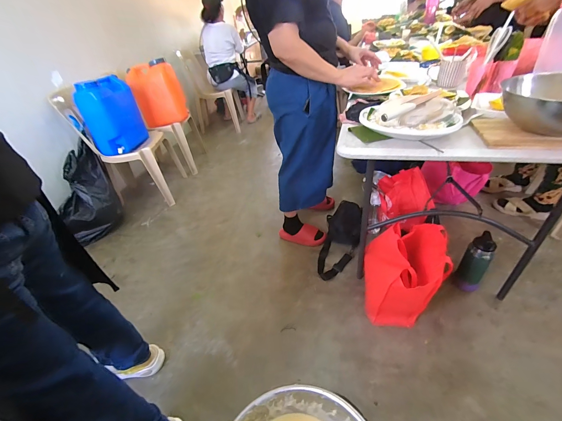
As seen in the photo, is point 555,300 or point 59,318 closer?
point 59,318

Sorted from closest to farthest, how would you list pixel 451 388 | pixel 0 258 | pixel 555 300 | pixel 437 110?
1. pixel 0 258
2. pixel 437 110
3. pixel 451 388
4. pixel 555 300

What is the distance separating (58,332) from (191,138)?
233.0cm

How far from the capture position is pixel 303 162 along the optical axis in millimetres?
1281

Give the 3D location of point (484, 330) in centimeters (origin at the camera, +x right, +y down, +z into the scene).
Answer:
(78.3, 46.2, 103.6)

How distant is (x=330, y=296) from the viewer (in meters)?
1.22

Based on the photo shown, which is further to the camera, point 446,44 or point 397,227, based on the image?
point 446,44

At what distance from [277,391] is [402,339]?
0.79 m

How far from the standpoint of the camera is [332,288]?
1.28m

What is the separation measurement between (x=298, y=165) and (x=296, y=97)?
1.053ft

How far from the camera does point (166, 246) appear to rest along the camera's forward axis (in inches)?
65.46

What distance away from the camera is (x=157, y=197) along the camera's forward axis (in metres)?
2.16

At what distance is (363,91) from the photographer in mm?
1038

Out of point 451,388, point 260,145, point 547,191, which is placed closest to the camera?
point 451,388

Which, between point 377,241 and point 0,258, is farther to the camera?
point 377,241

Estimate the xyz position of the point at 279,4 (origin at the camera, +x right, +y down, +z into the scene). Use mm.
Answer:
(-5, -700, 911)

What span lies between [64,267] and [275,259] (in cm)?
94.3

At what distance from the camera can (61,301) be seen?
2.291 feet

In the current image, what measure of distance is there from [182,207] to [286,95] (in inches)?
50.58

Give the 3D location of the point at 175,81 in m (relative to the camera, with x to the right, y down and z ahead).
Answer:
(-0.852, -1.041, 2.172)

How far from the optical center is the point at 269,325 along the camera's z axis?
1.18 meters

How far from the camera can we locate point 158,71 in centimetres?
204.5

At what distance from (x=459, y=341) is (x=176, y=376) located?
111.1 centimetres
